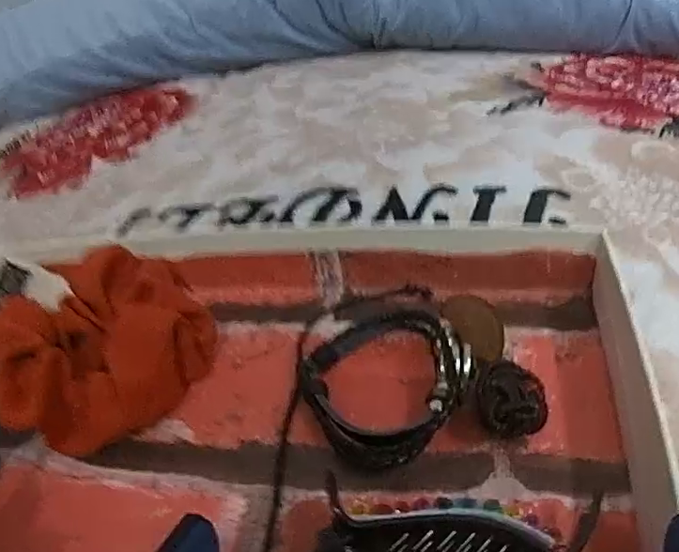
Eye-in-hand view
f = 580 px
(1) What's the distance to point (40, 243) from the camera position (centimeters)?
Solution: Point (40, 243) sits about 37.6 cm away.
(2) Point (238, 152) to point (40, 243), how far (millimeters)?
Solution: Around 161 mm.
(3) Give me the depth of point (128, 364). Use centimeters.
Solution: Somewhere near 20.3 cm.
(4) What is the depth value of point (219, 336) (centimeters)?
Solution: Maybe 25.1 cm.
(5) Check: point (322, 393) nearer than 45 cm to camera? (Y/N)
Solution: Y
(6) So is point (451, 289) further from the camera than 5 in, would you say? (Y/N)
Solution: Y
